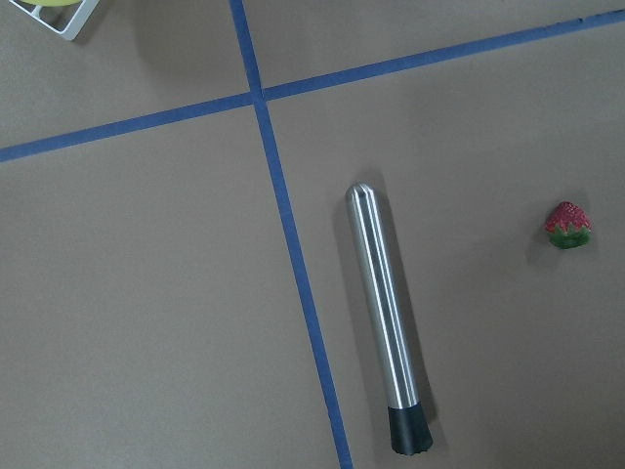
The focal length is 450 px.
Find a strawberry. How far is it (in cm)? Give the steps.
Position in the image: (567, 227)
Edge pixels: (558, 204), (576, 246)
Apparent span = √((576 − 558)² + (246 − 204)²) = 46 px
Actual span ≈ 3.5 cm
Distance from the camera = focal length × actual span ÷ apparent span = 450 × 3.5 ÷ 46 = 34.2 cm
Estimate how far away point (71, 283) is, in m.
0.352
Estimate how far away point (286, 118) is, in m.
0.354
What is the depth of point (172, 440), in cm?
36.0
